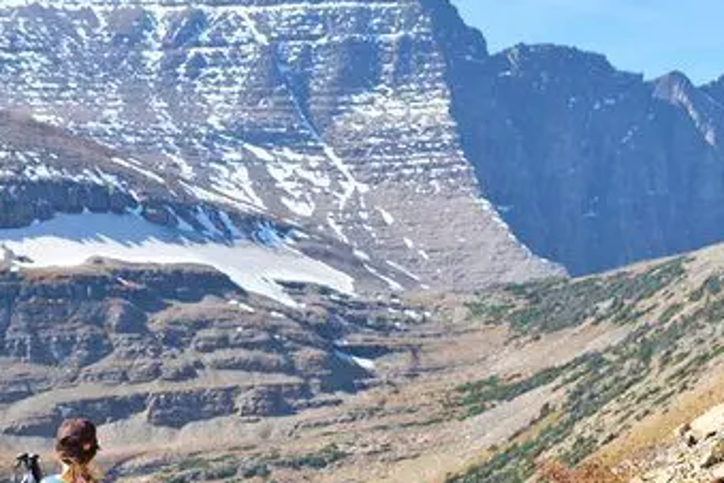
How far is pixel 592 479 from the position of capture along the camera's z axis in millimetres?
16067

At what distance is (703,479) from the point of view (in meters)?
13.5

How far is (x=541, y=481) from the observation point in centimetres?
1724

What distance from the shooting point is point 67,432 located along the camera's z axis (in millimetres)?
11644

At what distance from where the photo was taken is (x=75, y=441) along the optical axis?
11.5 meters
